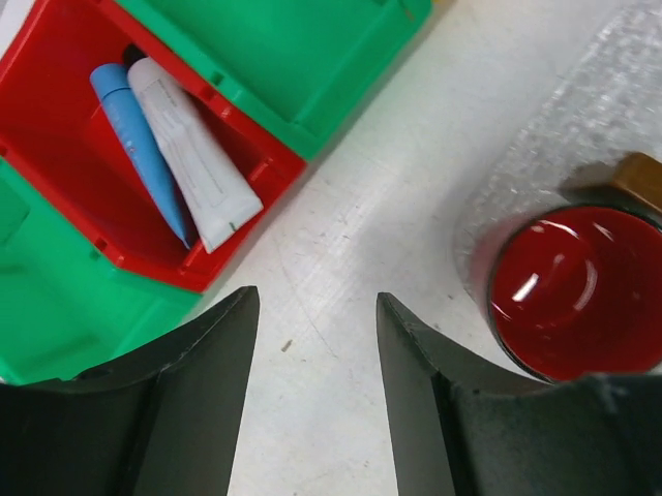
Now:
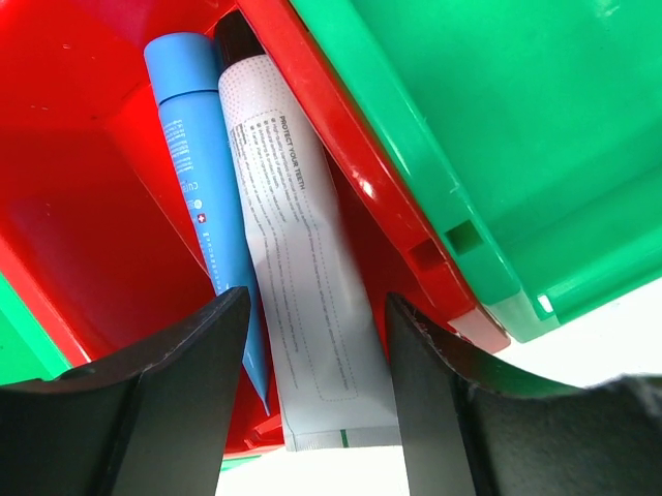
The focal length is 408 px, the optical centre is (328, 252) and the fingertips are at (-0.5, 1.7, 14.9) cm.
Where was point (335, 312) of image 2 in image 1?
[206, 158]
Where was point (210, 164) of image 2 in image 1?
[132, 120]
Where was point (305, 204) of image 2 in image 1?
[179, 114]
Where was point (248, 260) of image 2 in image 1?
[161, 160]
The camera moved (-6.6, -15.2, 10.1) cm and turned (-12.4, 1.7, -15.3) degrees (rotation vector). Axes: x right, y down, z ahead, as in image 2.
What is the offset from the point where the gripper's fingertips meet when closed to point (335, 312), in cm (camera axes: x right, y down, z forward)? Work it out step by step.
Match in image 1: (206, 158)
Lens distortion: small
Corrected for the turn = (206, 158) rotated by (12.4, -1.7, 15.3) degrees = (226, 23)
Disparity in y = 23 - 312 = -289 px
Pixels from centre = 23 - 252 = -229 px
Depth = (focal length · move down - pixels from centre · move ahead) / disparity = (408 · (-15.2) - (-229) · 10.1) / (-289) = (-6201.6 - (-2312.9)) / (-289) = -3888.7 / (-289) = 13.5 cm
Right of the camera = (x - centre x) · depth / focal length = (335 - 328) · 13.5 / 408 = 0.2 cm
Down from the camera = (y - centre y) · depth / focal length = (312 - 252) · 13.5 / 408 = 2.0 cm
Offset = (right, down, depth) - fingertips = (0.2, 2.0, 13.5) - (-0.5, 1.7, 14.9) = (0.7, 0.3, -1.4) cm
If I closed now, would that point be between the fingertips? yes
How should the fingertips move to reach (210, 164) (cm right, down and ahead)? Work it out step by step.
Match in image 1: (132, 120)
Lens distortion: small
Corrected for the turn = (132, 120) rotated by (12.4, -1.7, 15.3) degrees = (153, -47)
Disparity in y = -47 - 164 = -211 px
Pixels from centre = -47 - 252 = -299 px
Depth = (focal length · move down - pixels from centre · move ahead) / disparity = (408 · (-15.2) - (-299) · 10.1) / (-211) = (-6201.6 - (-3019.9)) / (-211) = -3181.7 / (-211) = 15.1 cm
Right of the camera = (x - centre x) · depth / focal length = (210 - 328) · 15.1 / 408 = -4.4 cm
Down from the camera = (y - centre y) · depth / focal length = (164 - 252) · 15.1 / 408 = -3.3 cm
Offset = (right, down, depth) - fingertips = (-4.4, -3.3, 15.1) - (-0.5, 1.7, 14.9) = (-3.9, -5.0, 0.2) cm
If I closed now, would that point be between the fingertips? no
